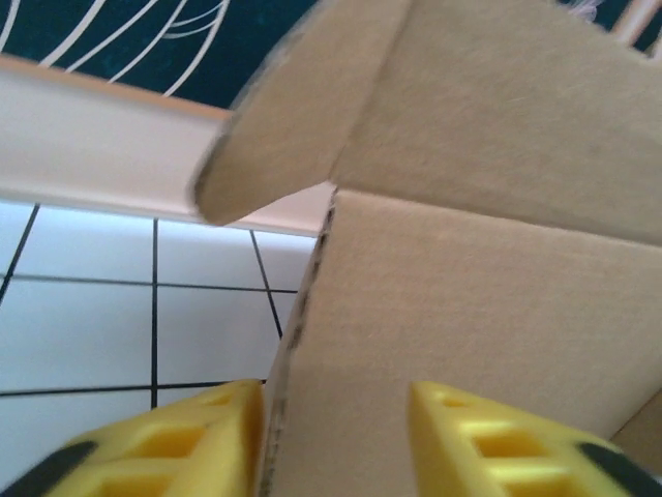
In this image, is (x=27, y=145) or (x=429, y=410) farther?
(x=27, y=145)

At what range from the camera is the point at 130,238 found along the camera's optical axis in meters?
0.376

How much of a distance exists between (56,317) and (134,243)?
0.104 metres

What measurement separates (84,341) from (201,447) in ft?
0.856

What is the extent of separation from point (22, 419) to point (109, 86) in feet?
0.921

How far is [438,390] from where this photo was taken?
85 millimetres

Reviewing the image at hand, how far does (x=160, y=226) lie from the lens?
1.332 feet

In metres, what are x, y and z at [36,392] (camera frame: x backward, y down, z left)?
(-0.239, 0.084, 0.172)

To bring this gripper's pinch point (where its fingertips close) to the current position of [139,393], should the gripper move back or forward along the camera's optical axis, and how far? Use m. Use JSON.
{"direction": "forward", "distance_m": 0.166}

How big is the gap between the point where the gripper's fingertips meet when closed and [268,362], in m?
0.235

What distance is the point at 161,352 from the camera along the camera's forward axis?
29.1 cm

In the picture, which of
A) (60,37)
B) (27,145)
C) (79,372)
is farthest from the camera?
(27,145)

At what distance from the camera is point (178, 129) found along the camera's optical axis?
406 millimetres

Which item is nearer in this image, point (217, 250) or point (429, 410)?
point (429, 410)

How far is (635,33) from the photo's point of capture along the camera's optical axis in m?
0.506

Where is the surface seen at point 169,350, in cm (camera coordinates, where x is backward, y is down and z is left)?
(-29.4, 7.2, 11.6)

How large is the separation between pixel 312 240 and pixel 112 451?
0.425 meters

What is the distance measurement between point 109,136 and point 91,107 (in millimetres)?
29

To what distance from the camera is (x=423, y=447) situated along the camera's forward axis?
3.19 inches

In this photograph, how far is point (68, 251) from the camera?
1.103ft

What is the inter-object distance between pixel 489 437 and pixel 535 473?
0.045ft

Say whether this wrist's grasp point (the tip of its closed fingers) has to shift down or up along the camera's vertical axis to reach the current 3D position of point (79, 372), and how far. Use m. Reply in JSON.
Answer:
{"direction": "down", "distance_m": 0.043}

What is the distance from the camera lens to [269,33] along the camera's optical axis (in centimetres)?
38.0

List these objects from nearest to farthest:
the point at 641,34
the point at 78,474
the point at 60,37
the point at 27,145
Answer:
the point at 78,474
the point at 60,37
the point at 27,145
the point at 641,34

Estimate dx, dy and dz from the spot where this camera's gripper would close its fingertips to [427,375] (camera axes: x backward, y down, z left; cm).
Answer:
(-4.1, 0.7, -3.1)

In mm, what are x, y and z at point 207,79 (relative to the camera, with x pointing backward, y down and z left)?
(-388, -163, 116)

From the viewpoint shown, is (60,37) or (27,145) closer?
(60,37)
